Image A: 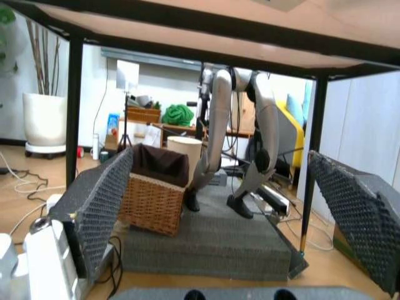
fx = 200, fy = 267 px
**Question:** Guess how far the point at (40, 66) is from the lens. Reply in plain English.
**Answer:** Around 2.047 meters.

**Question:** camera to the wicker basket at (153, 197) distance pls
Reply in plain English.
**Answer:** Roughly 0.904 meters from the viewpoint.

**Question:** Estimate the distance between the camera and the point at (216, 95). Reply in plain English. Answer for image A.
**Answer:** 1.002 meters or so.

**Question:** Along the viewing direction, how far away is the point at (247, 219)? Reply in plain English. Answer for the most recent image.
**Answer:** Maybe 1.167 meters.

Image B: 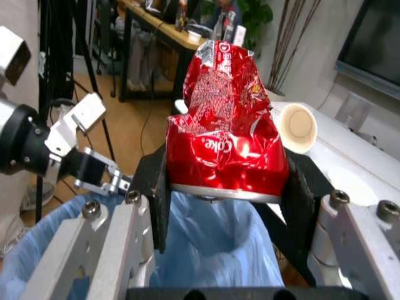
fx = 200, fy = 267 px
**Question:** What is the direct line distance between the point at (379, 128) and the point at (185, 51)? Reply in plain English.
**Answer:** I get 2.010 meters.

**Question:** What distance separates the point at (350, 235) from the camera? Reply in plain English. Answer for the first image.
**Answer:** About 0.093 meters from the camera.

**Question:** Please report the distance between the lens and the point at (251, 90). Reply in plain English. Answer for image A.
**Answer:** Estimated at 1.129 meters.

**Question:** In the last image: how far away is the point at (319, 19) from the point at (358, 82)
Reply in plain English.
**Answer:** Straight line: 0.691 meters.

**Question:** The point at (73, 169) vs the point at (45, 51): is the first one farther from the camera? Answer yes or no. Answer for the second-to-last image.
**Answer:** no

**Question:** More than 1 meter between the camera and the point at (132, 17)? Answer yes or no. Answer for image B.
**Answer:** yes

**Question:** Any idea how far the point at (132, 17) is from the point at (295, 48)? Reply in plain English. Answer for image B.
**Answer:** Just about 1.850 meters.

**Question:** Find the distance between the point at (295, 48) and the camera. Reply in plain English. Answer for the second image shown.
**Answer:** Approximately 2.402 meters.

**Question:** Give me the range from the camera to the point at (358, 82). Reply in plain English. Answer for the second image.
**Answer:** 2.064 meters from the camera.

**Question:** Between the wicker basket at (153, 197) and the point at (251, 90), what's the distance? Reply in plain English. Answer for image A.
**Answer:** That's roughly 0.685 meters.

